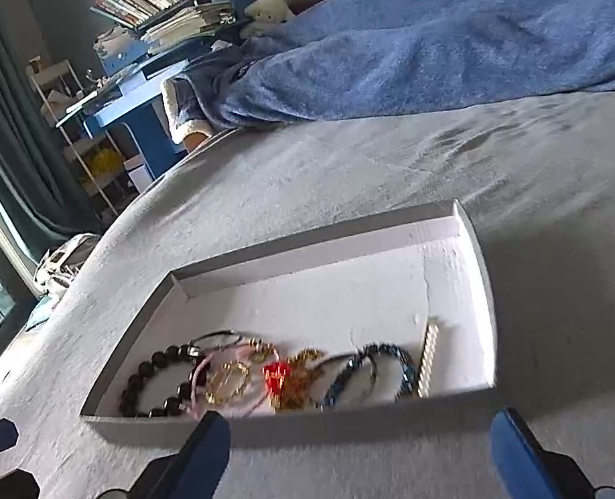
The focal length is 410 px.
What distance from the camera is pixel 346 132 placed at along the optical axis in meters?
0.771

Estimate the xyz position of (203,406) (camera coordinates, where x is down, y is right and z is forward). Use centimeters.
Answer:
(10.8, -7.6, 27.2)

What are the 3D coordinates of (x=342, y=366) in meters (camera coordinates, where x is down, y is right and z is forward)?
(0.075, 0.022, 0.257)

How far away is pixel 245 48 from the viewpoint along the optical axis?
1161mm

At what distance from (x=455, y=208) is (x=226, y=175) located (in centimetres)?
53.8

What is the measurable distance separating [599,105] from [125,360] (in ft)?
2.400

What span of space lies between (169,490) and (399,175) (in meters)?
0.454

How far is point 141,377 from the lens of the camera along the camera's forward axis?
1.045 feet

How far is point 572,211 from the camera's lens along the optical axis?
310 millimetres

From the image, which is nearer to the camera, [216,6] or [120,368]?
[120,368]

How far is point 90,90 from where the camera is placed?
1.407m

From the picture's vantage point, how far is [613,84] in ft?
1.849

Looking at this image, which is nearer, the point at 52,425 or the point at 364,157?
the point at 52,425

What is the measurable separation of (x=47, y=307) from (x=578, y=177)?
1888 millimetres

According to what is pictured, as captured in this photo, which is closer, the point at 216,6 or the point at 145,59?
the point at 216,6

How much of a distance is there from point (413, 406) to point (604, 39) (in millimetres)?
779

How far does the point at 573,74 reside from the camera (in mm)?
608

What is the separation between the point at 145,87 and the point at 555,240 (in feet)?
4.960

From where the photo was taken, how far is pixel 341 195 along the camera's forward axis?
1.618 ft

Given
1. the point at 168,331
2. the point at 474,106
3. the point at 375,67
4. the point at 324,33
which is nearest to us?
the point at 168,331

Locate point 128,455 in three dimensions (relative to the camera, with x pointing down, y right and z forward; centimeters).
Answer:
(14.6, -13.9, 26.0)

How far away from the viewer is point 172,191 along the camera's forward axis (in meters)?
0.748

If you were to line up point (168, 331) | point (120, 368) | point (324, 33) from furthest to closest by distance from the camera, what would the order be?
1. point (324, 33)
2. point (168, 331)
3. point (120, 368)
